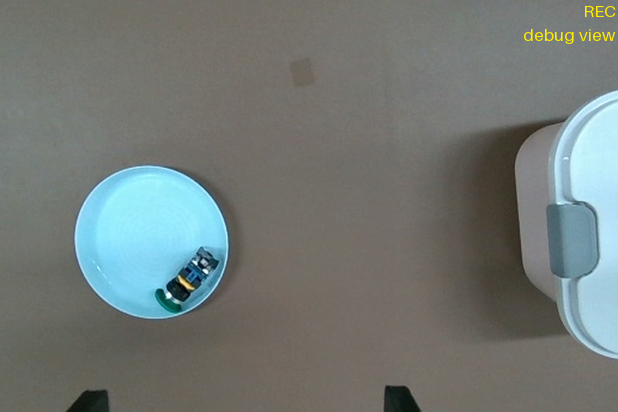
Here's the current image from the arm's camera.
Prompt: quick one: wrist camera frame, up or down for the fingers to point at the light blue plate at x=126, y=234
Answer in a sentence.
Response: Going by the hand-eye camera, the hand must shift toward the light blue plate at x=126, y=234 up.

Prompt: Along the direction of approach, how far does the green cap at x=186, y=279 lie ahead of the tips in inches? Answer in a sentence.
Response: Only counting the approach direction, the green cap at x=186, y=279 is forward of the fingertip plane by 14.5 in.

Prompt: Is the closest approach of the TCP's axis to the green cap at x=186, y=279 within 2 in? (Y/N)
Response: N

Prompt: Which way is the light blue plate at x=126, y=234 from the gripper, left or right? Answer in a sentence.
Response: Aligning the TCP with the light blue plate at x=126, y=234 requires a shift to the left.

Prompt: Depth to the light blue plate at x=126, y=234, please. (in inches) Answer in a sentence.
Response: In this image, the depth of the light blue plate at x=126, y=234 is roughly 22.3 in.

